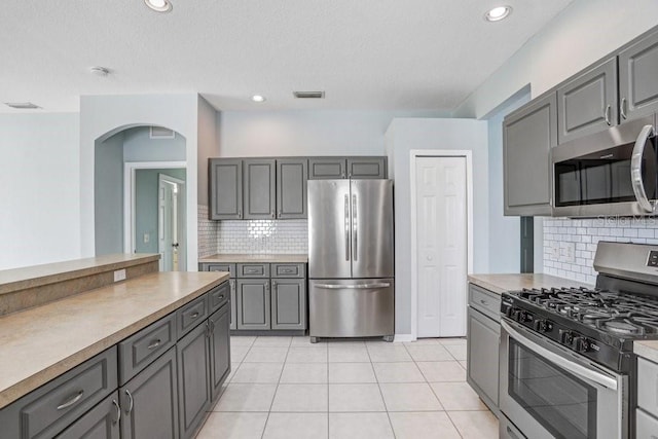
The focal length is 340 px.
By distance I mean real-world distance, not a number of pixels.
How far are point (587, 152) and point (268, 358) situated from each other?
9.86 ft

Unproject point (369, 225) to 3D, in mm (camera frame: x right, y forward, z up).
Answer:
(442, 3732, -67)

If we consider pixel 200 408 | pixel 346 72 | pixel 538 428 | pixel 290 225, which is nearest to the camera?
pixel 538 428

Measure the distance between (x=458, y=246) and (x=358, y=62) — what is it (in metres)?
2.21

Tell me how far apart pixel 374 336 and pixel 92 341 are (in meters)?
3.10

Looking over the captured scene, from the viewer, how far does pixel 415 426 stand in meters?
2.22

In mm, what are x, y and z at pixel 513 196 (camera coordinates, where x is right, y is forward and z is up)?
(1344, 2500, 165)

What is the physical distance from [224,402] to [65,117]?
4396 millimetres

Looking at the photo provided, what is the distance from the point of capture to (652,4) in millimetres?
1728

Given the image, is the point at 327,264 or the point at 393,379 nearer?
the point at 393,379

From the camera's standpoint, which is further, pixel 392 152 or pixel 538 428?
pixel 392 152

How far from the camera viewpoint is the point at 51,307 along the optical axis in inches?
64.4

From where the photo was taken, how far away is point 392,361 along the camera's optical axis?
327 cm

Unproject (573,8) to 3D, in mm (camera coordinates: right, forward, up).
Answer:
(1610, 2264, 1390)

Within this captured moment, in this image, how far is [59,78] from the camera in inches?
136

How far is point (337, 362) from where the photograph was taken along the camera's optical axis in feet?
10.7

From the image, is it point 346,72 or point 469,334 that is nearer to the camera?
point 469,334

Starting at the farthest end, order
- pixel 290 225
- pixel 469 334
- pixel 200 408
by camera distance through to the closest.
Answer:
pixel 290 225
pixel 469 334
pixel 200 408

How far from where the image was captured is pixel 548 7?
7.64 ft

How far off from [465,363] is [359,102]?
10.1 ft

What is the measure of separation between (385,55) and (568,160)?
70.9 inches

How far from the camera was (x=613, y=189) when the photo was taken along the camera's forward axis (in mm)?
1592

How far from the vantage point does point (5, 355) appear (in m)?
1.06
